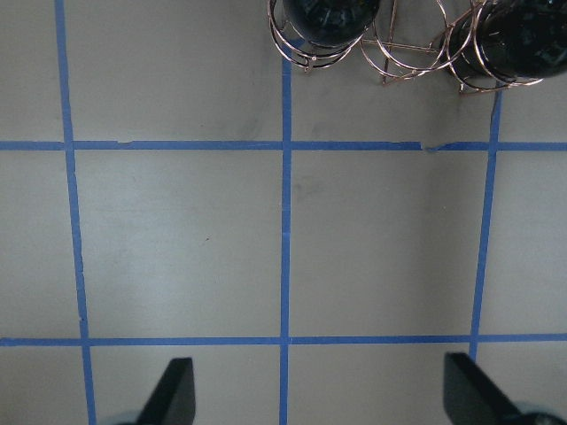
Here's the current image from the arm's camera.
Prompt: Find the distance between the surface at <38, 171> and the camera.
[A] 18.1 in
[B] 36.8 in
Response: [A]

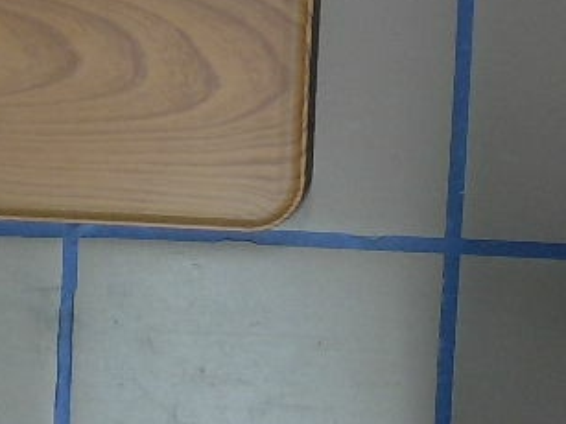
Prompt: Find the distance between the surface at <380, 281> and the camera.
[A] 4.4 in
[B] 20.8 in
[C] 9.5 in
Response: [B]

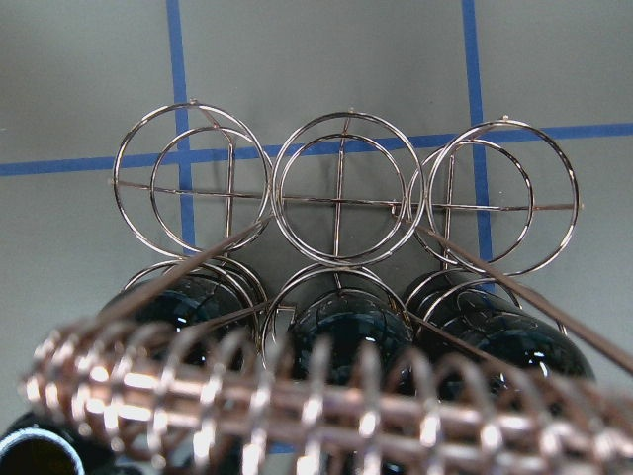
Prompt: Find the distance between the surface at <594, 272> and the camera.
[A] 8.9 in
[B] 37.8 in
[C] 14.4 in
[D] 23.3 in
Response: [C]

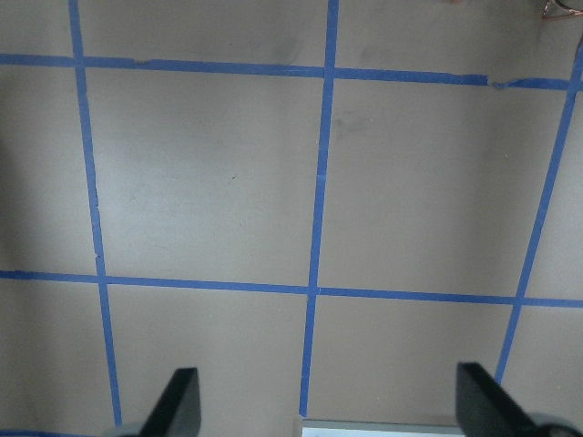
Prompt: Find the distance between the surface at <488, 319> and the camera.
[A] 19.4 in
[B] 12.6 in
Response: [A]

